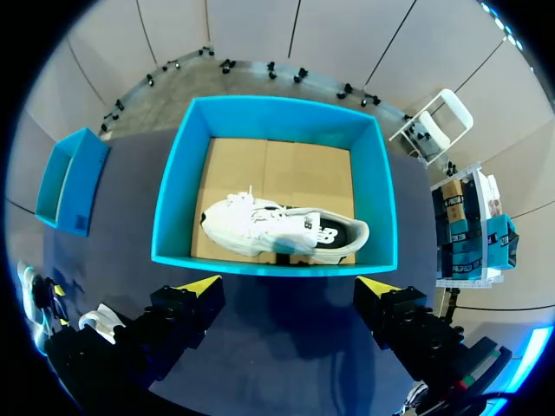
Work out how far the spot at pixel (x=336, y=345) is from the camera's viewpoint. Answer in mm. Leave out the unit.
331

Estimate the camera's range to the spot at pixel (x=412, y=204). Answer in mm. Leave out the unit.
446

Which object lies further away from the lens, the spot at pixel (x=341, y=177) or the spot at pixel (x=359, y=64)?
spot at pixel (x=359, y=64)

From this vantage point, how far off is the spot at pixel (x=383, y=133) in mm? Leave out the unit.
1531

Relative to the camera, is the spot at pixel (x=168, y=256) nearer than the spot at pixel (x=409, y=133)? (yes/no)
Yes

